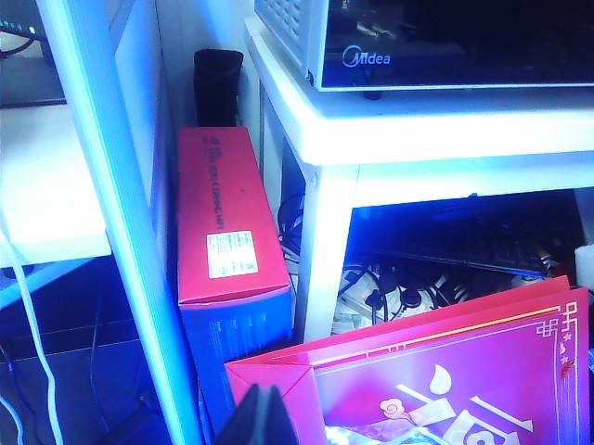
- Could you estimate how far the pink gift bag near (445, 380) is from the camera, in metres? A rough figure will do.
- About 0.46 m from the camera.
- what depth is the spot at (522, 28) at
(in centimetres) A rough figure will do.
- The spot at (522, 28) sits about 35 cm away.
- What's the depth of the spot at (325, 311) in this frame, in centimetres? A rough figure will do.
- Roughly 48 cm.
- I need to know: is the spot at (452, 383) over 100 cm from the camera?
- No
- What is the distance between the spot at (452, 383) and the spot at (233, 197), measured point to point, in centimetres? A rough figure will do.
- Around 33 cm, point to point.
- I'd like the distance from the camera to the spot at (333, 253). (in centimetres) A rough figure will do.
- About 43 cm.
